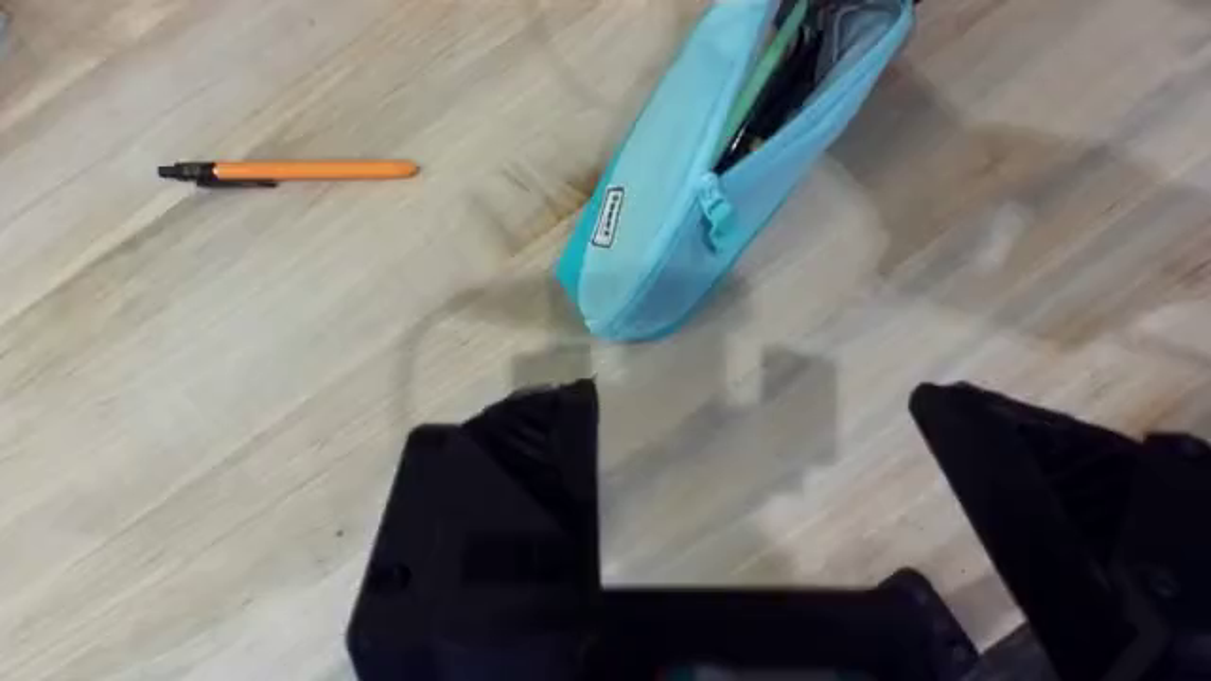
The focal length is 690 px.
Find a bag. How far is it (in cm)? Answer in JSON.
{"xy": [674, 216], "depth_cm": 32.1}
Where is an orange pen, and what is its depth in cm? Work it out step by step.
Position in the image: (216, 173)
Edge pixels: (159, 174), (415, 174)
Span in pixels = 415 - 159 = 256 px
Physical span ≈ 14.5 cm
Depth = focal length * physical span / span in pixels = 690 * 14.5 / 256 = 39.1 cm
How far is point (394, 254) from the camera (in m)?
0.40
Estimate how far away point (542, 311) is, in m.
0.41
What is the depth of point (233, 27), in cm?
40.0
